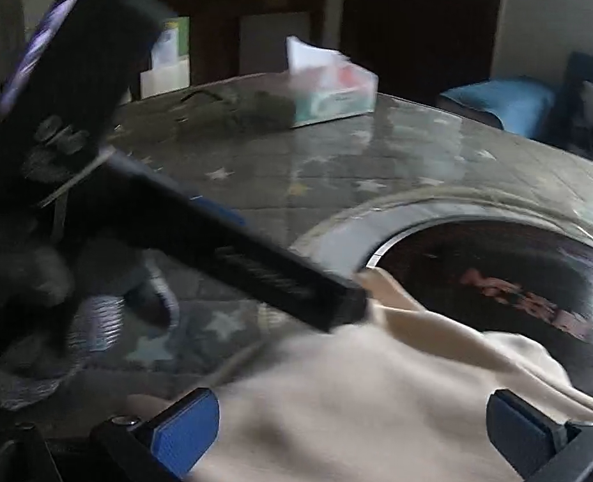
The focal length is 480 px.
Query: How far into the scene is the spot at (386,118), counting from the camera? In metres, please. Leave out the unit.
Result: 0.57
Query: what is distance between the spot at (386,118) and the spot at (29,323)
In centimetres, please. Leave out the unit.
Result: 49
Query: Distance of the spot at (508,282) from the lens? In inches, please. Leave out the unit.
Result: 11
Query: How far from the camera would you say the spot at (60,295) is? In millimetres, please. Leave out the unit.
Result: 145
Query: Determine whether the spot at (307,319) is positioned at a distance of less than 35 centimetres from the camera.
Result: Yes.
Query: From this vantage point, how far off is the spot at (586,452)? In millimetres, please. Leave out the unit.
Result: 67
